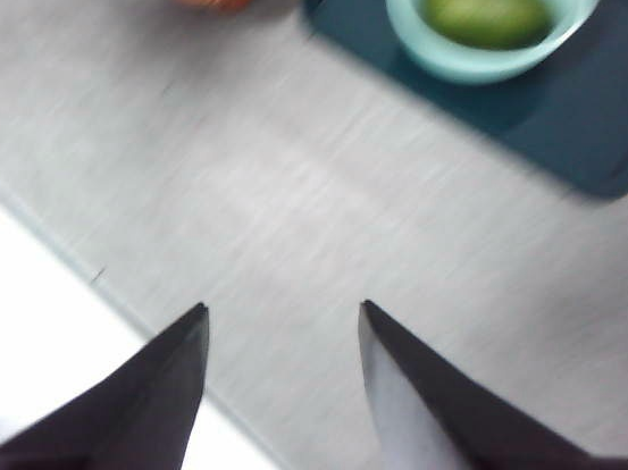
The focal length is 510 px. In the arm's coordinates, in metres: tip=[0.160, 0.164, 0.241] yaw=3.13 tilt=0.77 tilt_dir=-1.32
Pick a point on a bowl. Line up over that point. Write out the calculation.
Bowl: at (457, 64)
Where the gripper would land: (364, 363)
Gap right in the image ≈ 0.070 m
Gap up in the image ≈ 0.180 m
Image right, in the arm's axes = (cos(yaw), sin(yaw)) = (cos(3.13), sin(3.13)) = (-1.000, 0.012)
Image up, in the arm's axes = (-sin(yaw), cos(yaw)) = (-0.012, -1.000)
Move = gap right * image right + gap up * image up = 0.070 * (-1.000, 0.012) + 0.180 * (-0.012, -1.000) = (-0.072, -0.179) m
Target = tip + move = (0.160, 0.164) + (-0.072, -0.179) = (0.088, -0.015) m
Distance to move = sqrt((-0.072)^2 + (-0.179)^2) = 0.193 m
Lined up already (within 0.02 m)? 0.193 >= 0.02, so no
